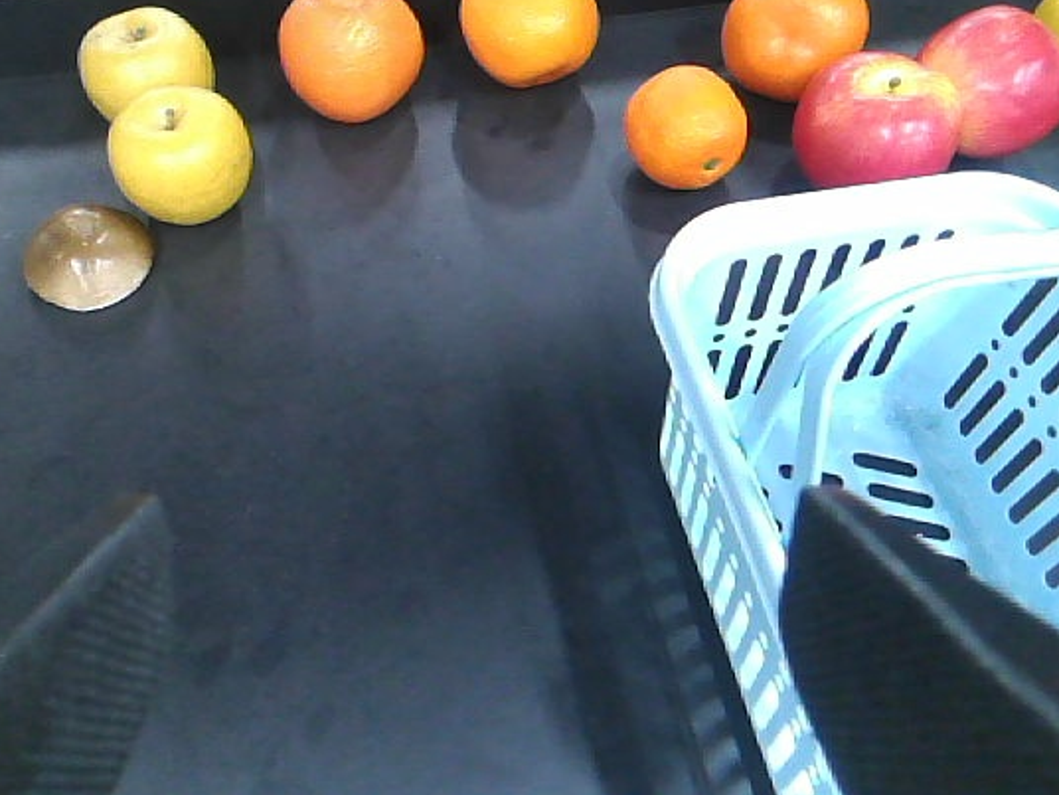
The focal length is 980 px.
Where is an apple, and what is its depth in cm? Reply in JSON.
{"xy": [1004, 62], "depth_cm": 59.1}
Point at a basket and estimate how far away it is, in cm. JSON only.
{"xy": [911, 343], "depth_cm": 51.2}
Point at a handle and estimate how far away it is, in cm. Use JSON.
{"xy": [836, 319], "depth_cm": 29.0}
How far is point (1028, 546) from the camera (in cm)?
46.4
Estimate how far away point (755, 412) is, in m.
0.342
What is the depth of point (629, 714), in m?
0.437
